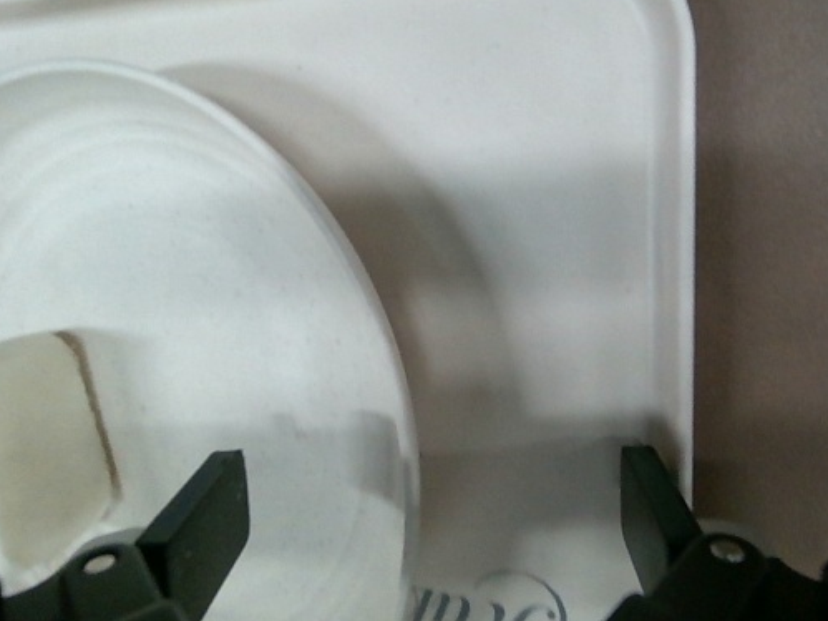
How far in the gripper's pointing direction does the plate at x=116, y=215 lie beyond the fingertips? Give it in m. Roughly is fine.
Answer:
0.04m.
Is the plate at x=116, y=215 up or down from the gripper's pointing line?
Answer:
Up.
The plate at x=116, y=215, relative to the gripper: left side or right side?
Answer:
Left.
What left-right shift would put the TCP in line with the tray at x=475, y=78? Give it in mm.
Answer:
Right by 10mm.
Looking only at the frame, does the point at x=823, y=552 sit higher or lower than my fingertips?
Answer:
Lower.
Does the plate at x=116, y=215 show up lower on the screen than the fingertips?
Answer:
No.
